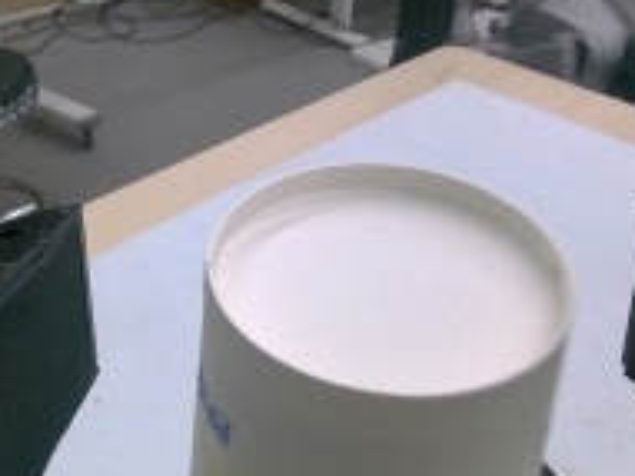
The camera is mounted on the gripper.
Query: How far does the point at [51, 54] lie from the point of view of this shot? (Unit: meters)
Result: Roughly 2.18 meters.
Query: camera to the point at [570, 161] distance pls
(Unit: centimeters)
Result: It's roughly 53 centimeters from the lens.
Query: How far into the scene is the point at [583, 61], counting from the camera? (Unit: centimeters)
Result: 189 centimeters, roughly.
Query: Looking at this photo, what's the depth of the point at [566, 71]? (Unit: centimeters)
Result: It's roughly 189 centimeters from the lens.
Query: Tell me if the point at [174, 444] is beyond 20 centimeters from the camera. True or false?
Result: true
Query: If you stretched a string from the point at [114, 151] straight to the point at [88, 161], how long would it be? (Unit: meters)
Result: roughly 0.07 meters
